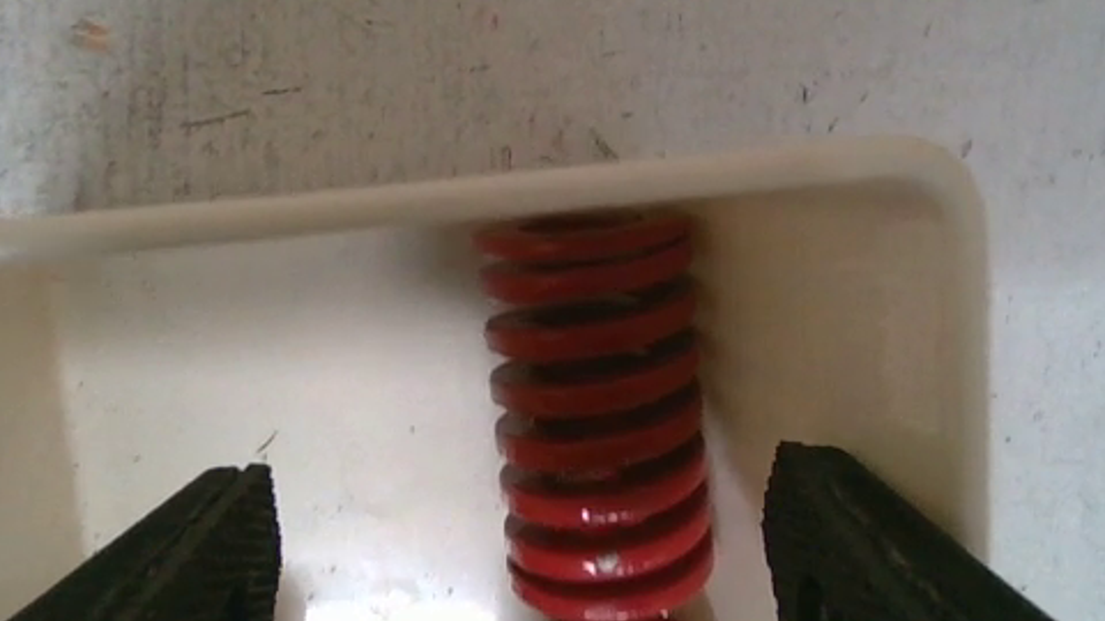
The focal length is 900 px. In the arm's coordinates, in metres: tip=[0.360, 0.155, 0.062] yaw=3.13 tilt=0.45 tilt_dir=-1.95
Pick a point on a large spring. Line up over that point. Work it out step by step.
Large spring: at (595, 389)
Going straight down, the gripper lands at: (479, 427)
Offset right in the image ≈ 0.013 m
Offset up in the image ≈ 0.008 m
Image right, in the arm's axes = (cos(yaw), sin(yaw)) = (cos(3.13), sin(3.13)) = (-1.000, 0.012)
Image up, in the arm's axes = (-sin(yaw), cos(yaw)) = (-0.012, -1.000)
Move = offset right × image right + offset up × image up = 0.013 × (-1.000, 0.012) + 0.008 × (-0.012, -1.000) = (-0.013, -0.008) m
Goal = tip + move = (0.360, 0.155) + (-0.013, -0.008) = (0.347, 0.147) m
Distance to move = √((-0.013)² + (-0.008)²) = 0.015 m
Already lined up (within 0.02 m)? 0.015 < 0.02, so yes
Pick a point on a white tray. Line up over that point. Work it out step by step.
White tray: at (238, 304)
Going straight down, the gripper lands at: (479, 427)
Offset right in the image ≈ -0.033 m
Offset up in the image ≈ 0.015 m
Image right, in the arm's axes = (cos(yaw), sin(yaw)) = (cos(3.13), sin(3.13)) = (-1.000, 0.012)
Image up, in the arm's axes = (-sin(yaw), cos(yaw)) = (-0.012, -1.000)
Move = offset right × image right + offset up × image up = -0.033 × (-1.000, 0.012) + 0.015 × (-0.012, -1.000) = (0.033, -0.015) m
Goal = tip + move = (0.360, 0.155) + (0.033, -0.015) = (0.393, 0.140) m
Distance to move = √(0.033² + (-0.015)²) = 0.036 m
Already lined up (within 0.02 m)? 0.036 ≥ 0.02, so no
